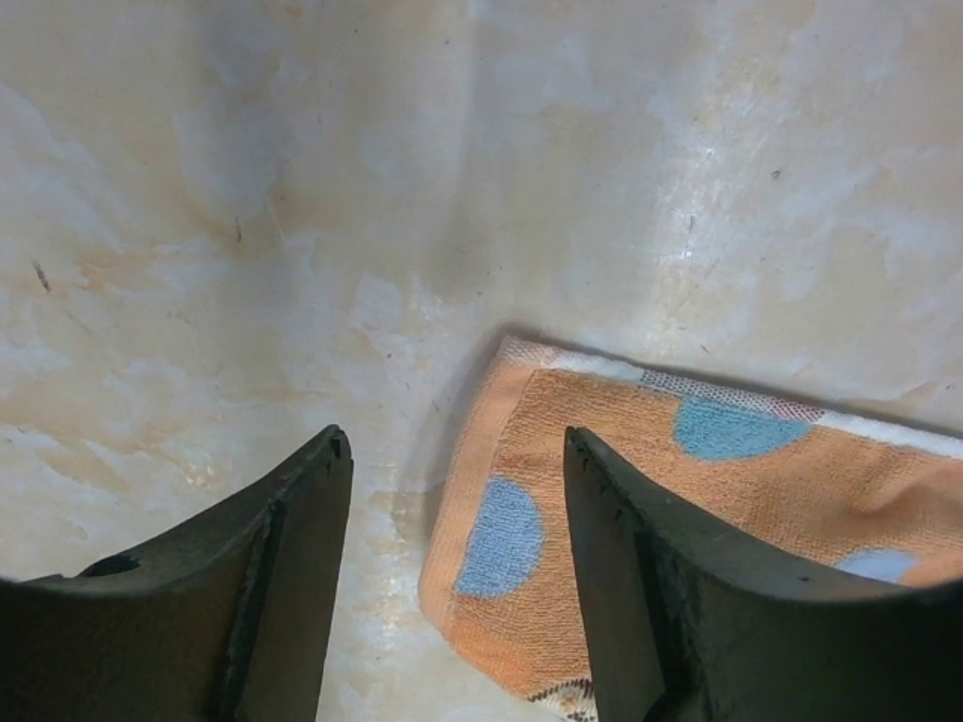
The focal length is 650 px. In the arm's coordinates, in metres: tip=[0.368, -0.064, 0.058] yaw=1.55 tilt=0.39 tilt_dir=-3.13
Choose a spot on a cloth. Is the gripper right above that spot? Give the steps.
Cloth: at (903, 504)
Where the gripper would land: (458, 358)
Gap right in the image: about 0.145 m
Gap up in the image: about -0.051 m
Image right, in the arm's axes = (cos(yaw), sin(yaw)) = (cos(1.55), sin(1.55)) = (0.021, 1.000)
Image up, in the arm's axes = (-sin(yaw), cos(yaw)) = (-1.000, 0.021)
Move = gap right * image right + gap up * image up = 0.145 * (0.021, 1.000) + (-0.051) * (-1.000, 0.021) = (0.054, 0.144) m
Target = tip + move = (0.368, -0.064) + (0.054, 0.144) = (0.422, 0.080) m
Length of the move = sqrt(0.054^2 + 0.144^2) = 0.154 m
Lined up (within 0.02 m)? 0.154 >= 0.02, so no
